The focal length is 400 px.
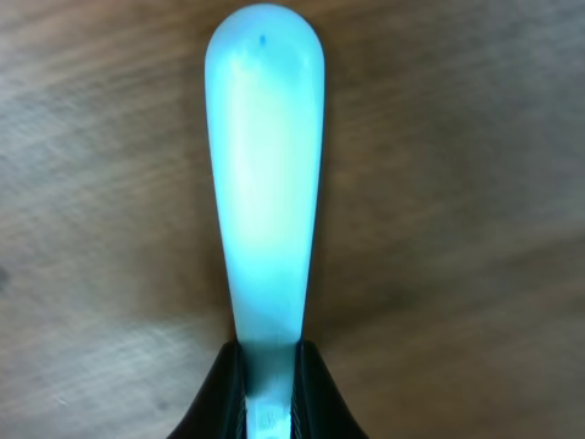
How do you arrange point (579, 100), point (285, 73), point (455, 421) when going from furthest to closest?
point (455, 421)
point (579, 100)
point (285, 73)

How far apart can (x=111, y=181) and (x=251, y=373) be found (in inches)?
2.13

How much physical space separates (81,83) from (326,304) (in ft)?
0.234

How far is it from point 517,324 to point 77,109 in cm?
11.9

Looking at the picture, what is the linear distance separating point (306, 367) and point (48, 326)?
0.060 m

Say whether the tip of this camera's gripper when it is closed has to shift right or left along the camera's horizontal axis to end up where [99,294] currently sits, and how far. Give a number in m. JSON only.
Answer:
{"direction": "left", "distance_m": 0.038}

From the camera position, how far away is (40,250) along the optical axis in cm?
8.2

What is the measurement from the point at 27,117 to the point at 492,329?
0.121 m

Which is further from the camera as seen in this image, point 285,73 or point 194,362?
point 194,362

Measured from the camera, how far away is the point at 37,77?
7.1 centimetres

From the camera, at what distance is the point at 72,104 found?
74 millimetres

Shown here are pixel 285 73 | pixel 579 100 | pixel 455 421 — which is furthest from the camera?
pixel 455 421

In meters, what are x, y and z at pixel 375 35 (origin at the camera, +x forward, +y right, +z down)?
(0.078, 0.016, -0.036)

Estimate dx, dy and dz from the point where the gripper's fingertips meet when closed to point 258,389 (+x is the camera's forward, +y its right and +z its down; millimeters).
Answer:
(0, -2, 7)

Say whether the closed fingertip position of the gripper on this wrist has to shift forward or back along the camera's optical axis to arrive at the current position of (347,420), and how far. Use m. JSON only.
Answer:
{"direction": "back", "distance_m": 0.035}

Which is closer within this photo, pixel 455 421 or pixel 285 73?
pixel 285 73

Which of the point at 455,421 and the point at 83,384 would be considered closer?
the point at 83,384

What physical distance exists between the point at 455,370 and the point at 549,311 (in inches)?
1.16

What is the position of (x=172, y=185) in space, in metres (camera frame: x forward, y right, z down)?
(0.082, -0.025, -0.007)

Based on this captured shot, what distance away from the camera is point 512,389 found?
11.6cm

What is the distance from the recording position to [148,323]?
0.300 feet

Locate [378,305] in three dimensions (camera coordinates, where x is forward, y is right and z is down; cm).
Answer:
(10.0, 2.1, 2.1)

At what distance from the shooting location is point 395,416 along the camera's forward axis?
11.3cm

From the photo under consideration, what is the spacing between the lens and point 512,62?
8.5 centimetres

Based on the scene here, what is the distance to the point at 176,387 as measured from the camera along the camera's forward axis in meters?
0.098

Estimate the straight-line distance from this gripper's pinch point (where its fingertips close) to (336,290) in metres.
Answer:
0.024

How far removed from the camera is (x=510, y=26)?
82 mm
